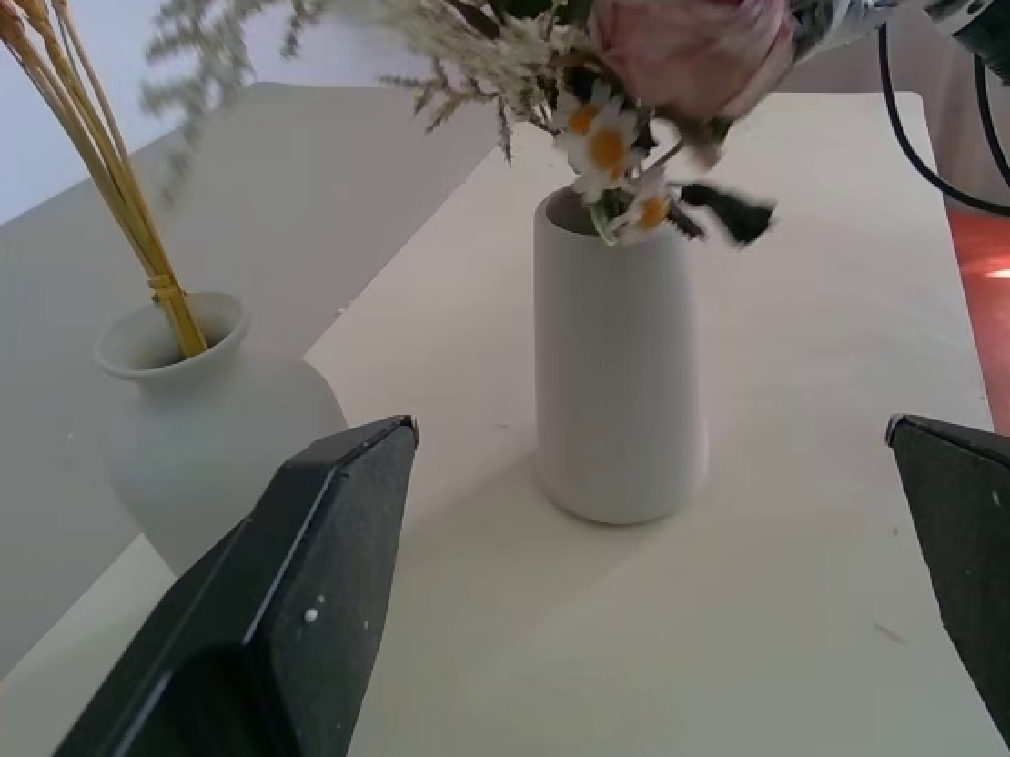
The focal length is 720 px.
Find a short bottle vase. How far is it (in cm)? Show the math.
Pixel: (201, 432)
Edge pixels: (113, 480), (257, 351)
Size in pixels = sqrt((257 - 113)^2 + (480 - 351)^2) = 193 px
Actual size ≈ 6.3 cm
Depth = focal length * actual size / size in pixels = 720 * 6.3 / 193 = 23.5 cm
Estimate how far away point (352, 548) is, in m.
0.075
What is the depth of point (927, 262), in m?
0.475
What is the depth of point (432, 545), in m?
0.324
